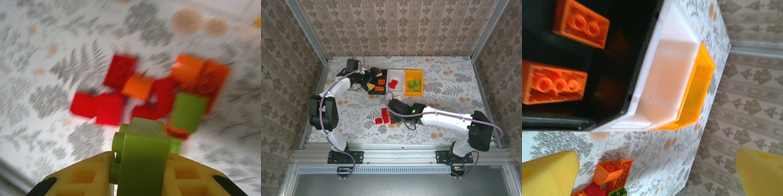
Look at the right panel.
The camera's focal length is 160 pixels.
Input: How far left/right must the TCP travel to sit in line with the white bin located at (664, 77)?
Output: right 16 millimetres
